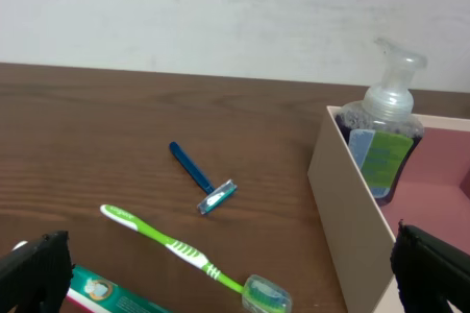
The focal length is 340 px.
If some code reports x(the green-and-white toothbrush at [266, 297]) < x(the blue ribbed handle at [194, 171]) for this photo, which way across the image, left or right, does its x-axis run?
=> left
When the gripper slides sideways to push the bottle at [381, 129], which side of the gripper trails, left or right, from the camera's view?
=> left
If the bottle at [381, 129] were in the middle of the frame, which direction, left or right, would the camera turn to put the green-and-white toothbrush at [266, 297] there instead?
=> left
